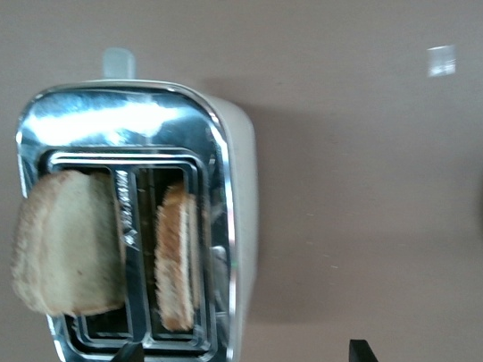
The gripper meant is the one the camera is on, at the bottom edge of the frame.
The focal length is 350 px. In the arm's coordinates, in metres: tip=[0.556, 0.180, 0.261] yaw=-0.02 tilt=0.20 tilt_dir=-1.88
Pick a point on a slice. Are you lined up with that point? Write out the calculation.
Slice: at (68, 272)
Spot straight below the gripper: (274, 207)
Gap right in the image ~ -0.126 m
Gap up in the image ~ 0.010 m (measured in the arm's xy plane; from this camera angle, the point appears below the landing spot)
Image right, in the arm's axes = (cos(yaw), sin(yaw)) = (cos(-0.02), sin(-0.02)) = (1.000, -0.020)
Image up, in the arm's axes = (-sin(yaw), cos(yaw)) = (0.020, 1.000)
Move = gap right * image right + gap up * image up = -0.126 * (1.000, -0.020) + 0.010 * (0.020, 1.000) = (-0.126, 0.013) m
Target = tip + move = (0.556, 0.180) + (-0.126, 0.013) = (0.430, 0.193) m
Length of the move = sqrt((-0.126)**2 + 0.013**2) = 0.127 m
Lined up (within 0.02 m)? 0.127 >= 0.02, so no
